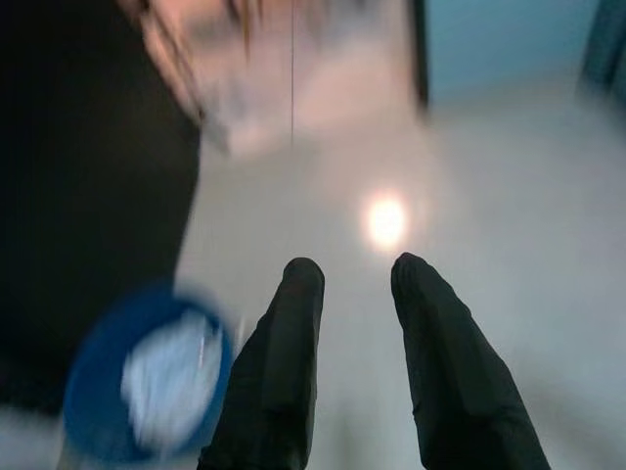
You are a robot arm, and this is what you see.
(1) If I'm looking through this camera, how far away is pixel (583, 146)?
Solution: 958 millimeters
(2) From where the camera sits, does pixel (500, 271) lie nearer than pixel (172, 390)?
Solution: No
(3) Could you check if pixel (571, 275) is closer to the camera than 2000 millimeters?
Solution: Yes
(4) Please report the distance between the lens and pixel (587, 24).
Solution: 1043 millimeters
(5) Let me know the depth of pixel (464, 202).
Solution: 946 millimeters
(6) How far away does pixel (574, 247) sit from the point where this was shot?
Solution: 831 millimeters
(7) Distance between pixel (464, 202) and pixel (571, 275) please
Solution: 271 millimeters
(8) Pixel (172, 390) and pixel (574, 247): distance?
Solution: 848 millimeters
